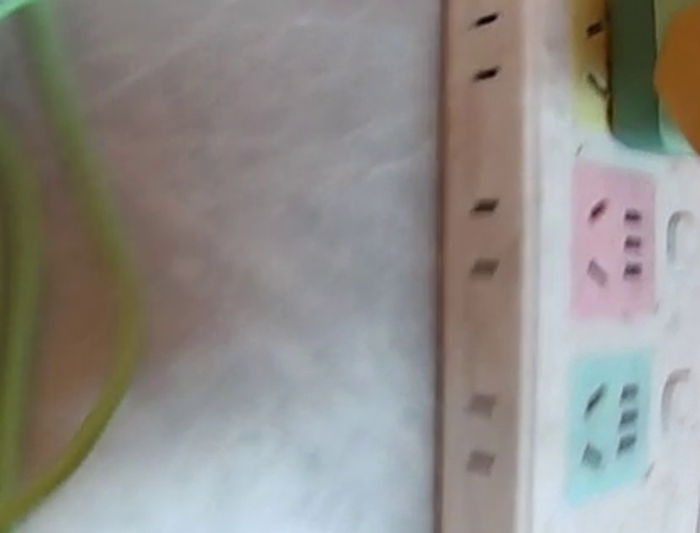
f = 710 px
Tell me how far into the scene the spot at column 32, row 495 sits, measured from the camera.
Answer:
11.3 cm
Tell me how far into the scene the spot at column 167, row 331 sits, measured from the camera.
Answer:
12.8 cm
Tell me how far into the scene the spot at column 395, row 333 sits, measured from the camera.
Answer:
15.6 cm
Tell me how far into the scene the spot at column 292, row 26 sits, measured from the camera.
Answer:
14.0 cm
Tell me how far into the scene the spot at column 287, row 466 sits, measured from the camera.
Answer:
14.2 cm
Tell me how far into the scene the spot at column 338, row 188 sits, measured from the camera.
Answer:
14.8 cm
